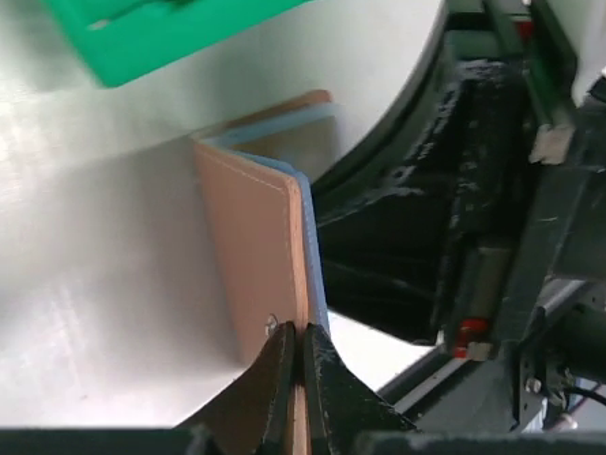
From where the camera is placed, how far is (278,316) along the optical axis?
0.15 metres

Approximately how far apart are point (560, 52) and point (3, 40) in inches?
5.93

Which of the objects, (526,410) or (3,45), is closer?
(3,45)

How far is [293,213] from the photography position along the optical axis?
0.431ft

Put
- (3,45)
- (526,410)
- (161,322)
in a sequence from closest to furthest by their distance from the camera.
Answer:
1. (3,45)
2. (161,322)
3. (526,410)

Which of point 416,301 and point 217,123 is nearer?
point 416,301

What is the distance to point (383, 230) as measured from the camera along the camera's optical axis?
0.17 meters

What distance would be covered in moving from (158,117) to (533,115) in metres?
0.12

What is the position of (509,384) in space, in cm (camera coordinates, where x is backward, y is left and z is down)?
(-41.9, -16.8, 12.8)

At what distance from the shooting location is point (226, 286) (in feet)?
0.71

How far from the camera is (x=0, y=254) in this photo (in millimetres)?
160

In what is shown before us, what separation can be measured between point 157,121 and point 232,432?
142mm

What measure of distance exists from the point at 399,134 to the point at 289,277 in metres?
0.06

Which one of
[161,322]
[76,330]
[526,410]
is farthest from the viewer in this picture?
[526,410]

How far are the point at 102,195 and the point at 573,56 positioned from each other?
0.14m

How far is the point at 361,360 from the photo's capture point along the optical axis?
0.951ft

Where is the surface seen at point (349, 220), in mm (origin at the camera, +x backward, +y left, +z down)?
(-171, -15, -2)

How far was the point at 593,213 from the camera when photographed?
14.9 cm

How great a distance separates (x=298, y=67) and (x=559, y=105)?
0.13m

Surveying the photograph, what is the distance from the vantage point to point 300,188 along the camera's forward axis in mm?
133

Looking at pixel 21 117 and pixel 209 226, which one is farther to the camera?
pixel 209 226

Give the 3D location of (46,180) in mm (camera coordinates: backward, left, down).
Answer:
(-168, 81, -15)

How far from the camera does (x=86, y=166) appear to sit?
0.18m
